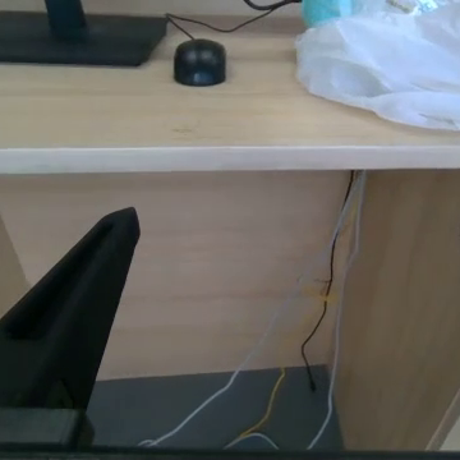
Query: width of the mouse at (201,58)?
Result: 0.049m
